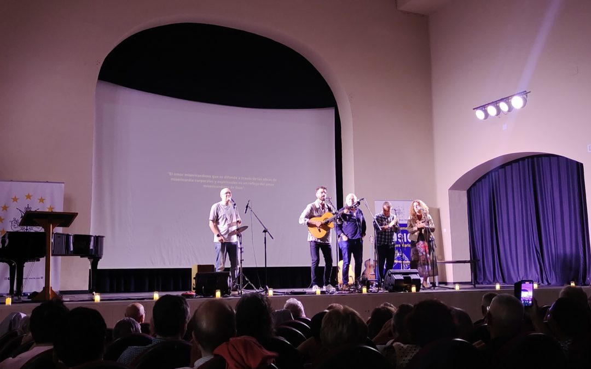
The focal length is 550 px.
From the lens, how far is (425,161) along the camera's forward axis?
36.2ft

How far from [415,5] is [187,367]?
1044 centimetres

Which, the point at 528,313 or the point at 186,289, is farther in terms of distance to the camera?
the point at 186,289

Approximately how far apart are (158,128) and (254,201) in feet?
6.87

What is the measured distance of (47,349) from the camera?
2443mm

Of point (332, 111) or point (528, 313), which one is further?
point (332, 111)

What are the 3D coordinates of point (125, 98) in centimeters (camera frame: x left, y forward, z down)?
(283, 920, -144)

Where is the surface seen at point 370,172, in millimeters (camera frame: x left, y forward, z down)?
(-1430, 10500, -229)

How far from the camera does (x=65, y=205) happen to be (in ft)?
27.1

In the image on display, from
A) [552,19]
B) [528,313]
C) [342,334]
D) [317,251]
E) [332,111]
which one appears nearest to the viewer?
[342,334]

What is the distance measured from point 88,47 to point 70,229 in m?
2.85

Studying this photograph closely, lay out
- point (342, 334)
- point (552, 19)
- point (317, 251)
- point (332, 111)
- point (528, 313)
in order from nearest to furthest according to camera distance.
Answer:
point (342, 334), point (528, 313), point (317, 251), point (552, 19), point (332, 111)

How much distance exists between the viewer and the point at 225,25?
9.99 meters

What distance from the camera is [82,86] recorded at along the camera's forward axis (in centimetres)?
855

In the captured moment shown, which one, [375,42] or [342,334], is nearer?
[342,334]

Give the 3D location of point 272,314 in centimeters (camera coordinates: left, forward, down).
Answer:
(11, 257, 61)

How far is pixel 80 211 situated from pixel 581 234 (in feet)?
26.0

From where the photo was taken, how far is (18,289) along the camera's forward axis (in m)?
6.30

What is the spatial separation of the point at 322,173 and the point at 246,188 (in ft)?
5.37

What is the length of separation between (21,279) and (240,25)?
5856 mm

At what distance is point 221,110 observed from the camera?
32.6 ft

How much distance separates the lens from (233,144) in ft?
32.6

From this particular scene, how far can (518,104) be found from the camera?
9172 millimetres
